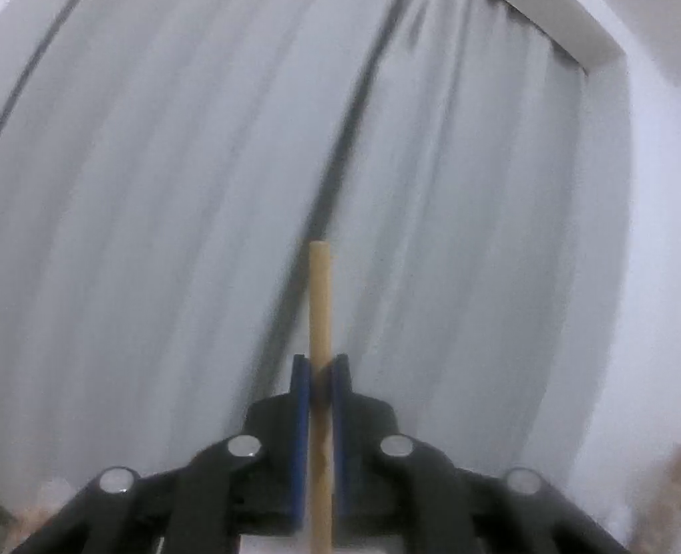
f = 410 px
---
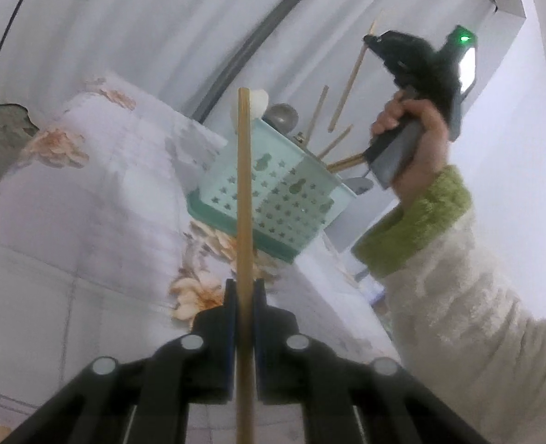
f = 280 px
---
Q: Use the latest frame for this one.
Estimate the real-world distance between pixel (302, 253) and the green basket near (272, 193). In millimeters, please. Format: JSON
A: {"value_mm": 180}
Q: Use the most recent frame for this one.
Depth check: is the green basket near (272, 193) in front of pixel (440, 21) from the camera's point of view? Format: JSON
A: {"value": true}
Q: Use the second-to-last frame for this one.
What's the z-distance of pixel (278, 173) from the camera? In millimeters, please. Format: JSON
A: {"value_mm": 1114}
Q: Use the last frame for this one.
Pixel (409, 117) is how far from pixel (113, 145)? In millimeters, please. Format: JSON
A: {"value_mm": 353}
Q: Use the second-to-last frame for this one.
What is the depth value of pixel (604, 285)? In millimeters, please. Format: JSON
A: {"value_mm": 1300}
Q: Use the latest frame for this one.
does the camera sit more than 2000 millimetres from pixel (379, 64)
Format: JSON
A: {"value": false}
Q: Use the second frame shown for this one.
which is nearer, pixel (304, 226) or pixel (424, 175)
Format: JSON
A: {"value": "pixel (424, 175)"}
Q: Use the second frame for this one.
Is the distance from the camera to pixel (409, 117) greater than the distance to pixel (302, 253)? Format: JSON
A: {"value": false}
